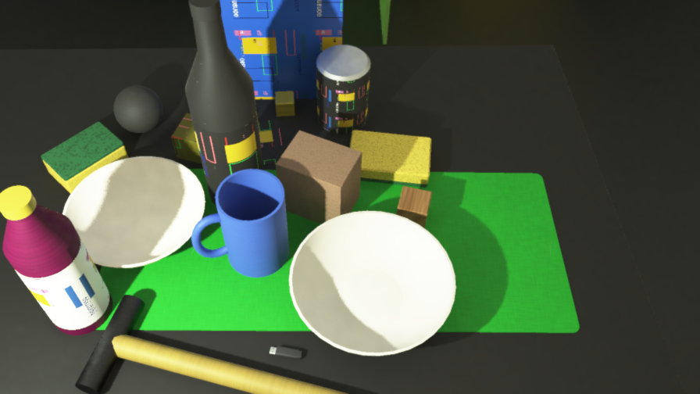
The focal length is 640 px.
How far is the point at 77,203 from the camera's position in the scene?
80.5cm

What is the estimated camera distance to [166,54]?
1036mm

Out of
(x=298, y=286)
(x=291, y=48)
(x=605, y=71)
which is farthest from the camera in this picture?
(x=605, y=71)

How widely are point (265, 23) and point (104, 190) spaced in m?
0.307

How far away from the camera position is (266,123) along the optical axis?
3.101ft

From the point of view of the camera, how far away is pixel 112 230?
0.816 meters

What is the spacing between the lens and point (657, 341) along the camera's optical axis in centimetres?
74.7

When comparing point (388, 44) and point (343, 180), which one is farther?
point (388, 44)

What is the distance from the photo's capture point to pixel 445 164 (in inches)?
35.71

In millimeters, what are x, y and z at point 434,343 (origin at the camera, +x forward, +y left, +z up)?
(738, -98, -169)

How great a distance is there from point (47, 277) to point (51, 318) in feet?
0.324

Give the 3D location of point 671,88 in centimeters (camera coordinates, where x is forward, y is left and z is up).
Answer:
(238.8, -119.8, 40.3)

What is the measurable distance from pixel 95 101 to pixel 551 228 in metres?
0.685

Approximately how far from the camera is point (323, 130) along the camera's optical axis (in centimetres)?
94.2

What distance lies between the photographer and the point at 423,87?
100.4 cm

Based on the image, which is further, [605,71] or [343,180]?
[605,71]

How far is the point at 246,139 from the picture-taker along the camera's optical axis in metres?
0.751

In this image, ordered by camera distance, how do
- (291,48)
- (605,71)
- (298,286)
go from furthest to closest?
(605,71) → (291,48) → (298,286)

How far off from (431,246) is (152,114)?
0.429m

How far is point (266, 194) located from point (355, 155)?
0.119 meters

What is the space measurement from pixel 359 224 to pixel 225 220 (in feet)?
0.569

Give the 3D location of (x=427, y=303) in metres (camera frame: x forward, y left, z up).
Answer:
(0.750, -0.091, -0.125)

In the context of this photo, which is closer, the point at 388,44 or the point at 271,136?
the point at 271,136
